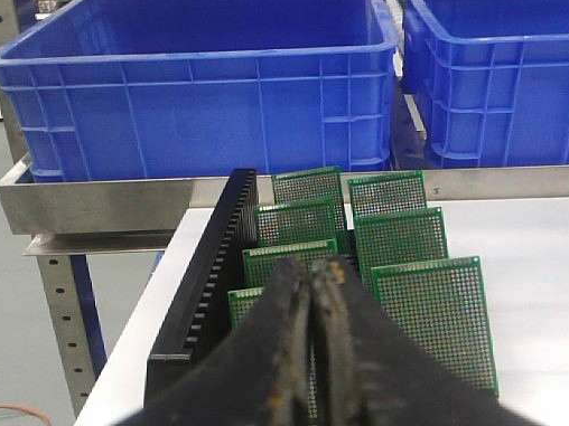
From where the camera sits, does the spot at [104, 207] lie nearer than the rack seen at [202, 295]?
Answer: No
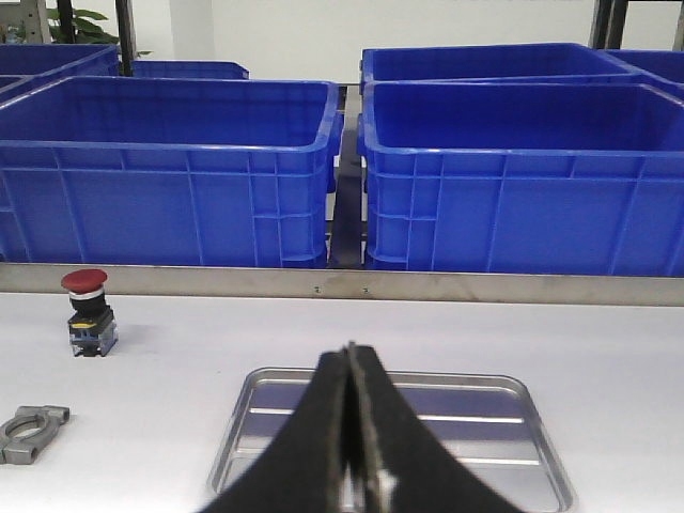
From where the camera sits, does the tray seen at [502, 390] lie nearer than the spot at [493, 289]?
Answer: Yes
